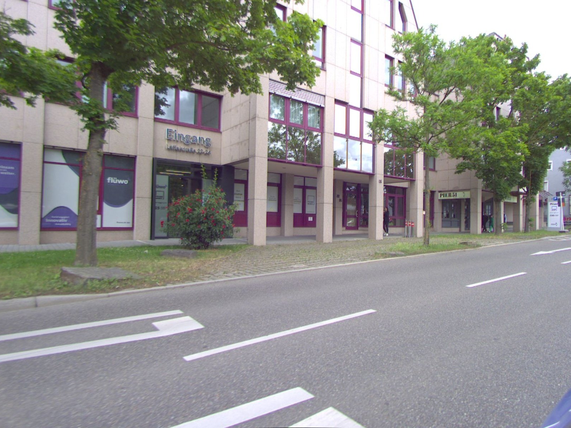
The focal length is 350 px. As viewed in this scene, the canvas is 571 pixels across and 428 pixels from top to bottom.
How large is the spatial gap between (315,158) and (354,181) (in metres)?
7.51

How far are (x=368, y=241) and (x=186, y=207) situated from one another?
9339 mm

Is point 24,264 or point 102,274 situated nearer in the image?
point 102,274

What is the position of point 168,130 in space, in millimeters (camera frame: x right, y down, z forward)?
(-5104, -3551, 15699)

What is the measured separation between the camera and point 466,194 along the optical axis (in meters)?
26.1

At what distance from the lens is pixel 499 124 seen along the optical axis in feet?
75.2

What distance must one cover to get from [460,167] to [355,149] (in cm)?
919

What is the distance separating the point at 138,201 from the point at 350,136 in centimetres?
1028

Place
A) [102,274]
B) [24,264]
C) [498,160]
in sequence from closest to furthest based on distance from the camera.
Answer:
[102,274], [24,264], [498,160]

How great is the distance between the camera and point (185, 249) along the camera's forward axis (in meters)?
12.1

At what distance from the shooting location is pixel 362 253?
486 inches

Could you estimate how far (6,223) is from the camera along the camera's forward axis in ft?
42.1

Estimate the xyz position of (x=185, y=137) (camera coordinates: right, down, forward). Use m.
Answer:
(-4.51, -3.32, 16.11)

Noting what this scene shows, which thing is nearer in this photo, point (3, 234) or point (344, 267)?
point (344, 267)

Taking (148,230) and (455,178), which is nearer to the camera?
(148,230)

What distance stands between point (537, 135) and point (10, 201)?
90.2ft

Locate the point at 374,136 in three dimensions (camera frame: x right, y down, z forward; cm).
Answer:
(482, -401, 1883)

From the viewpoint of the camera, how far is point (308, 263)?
9844 mm

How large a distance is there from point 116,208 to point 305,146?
8410mm

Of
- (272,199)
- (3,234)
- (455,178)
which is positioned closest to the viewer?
(3,234)

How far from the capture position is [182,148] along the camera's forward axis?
16043 mm

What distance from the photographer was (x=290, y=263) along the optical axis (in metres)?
9.91

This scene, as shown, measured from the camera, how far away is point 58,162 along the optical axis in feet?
44.8
